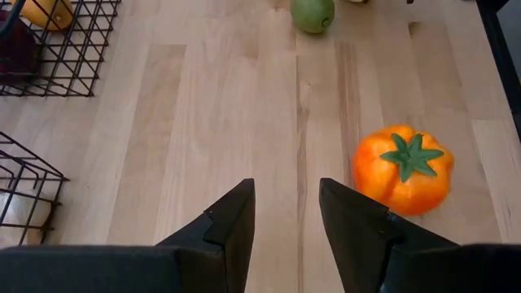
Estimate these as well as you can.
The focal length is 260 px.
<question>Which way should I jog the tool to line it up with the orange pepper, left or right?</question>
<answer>right</answer>
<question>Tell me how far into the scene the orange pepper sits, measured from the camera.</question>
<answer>~207 millimeters</answer>
